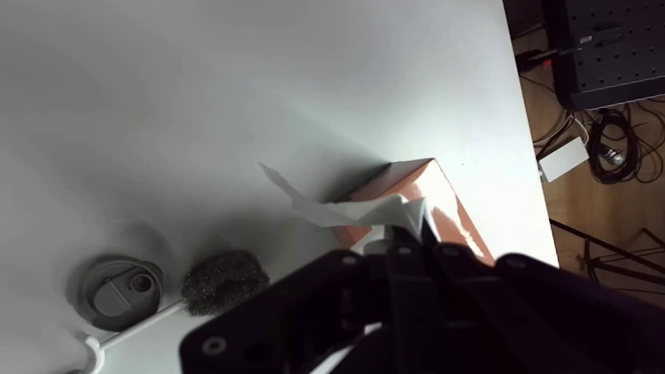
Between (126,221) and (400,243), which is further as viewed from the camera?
(126,221)

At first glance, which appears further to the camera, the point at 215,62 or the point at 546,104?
the point at 546,104

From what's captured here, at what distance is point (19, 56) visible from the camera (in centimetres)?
43.6

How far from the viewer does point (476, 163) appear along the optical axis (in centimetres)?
55.4

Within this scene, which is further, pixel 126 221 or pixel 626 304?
pixel 126 221

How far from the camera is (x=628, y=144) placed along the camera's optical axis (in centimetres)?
149.5

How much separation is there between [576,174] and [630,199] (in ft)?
0.862

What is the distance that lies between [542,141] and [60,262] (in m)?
1.462

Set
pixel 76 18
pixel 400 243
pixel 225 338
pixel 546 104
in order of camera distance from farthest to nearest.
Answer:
pixel 546 104, pixel 76 18, pixel 400 243, pixel 225 338

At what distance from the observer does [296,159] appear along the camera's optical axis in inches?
19.81

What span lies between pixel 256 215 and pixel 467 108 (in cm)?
31.7

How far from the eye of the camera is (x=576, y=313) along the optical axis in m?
0.105

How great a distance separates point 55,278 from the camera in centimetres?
45.1

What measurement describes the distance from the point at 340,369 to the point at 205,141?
434 mm

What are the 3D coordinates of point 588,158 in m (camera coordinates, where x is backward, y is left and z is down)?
(-1.454, -0.927, -0.104)

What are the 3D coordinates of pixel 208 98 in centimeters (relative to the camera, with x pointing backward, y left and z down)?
(-47.8, 14.8, -10.5)

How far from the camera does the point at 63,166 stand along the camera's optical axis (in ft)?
1.472

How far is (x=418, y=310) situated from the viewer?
92 mm

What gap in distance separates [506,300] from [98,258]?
0.481 metres

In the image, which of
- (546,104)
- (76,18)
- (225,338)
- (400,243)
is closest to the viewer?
(225,338)

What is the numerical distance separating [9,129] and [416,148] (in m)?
0.474

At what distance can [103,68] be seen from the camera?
45.4 centimetres

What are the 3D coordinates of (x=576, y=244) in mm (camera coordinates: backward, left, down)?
(-1456, -887, 208)
